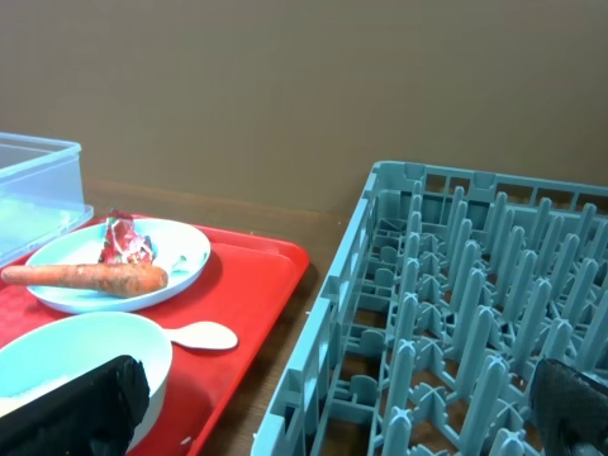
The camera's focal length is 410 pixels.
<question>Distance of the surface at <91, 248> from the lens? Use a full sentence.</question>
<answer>From the viewpoint of this photo, the surface at <91, 248> is 0.505m away.</answer>
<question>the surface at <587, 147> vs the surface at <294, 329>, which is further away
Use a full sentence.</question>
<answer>Of the pair the surface at <587, 147> and the surface at <294, 329>, the one farther out is the surface at <587, 147>.</answer>
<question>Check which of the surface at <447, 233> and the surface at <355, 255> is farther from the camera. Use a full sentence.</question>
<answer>Between the surface at <447, 233> and the surface at <355, 255>, the one lying at greater depth is the surface at <447, 233>.</answer>
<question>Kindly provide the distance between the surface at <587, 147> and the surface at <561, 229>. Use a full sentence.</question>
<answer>In the real scene, the surface at <587, 147> and the surface at <561, 229> are separated by 0.118m, point to point.</answer>
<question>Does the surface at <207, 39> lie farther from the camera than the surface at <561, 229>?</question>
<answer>yes</answer>
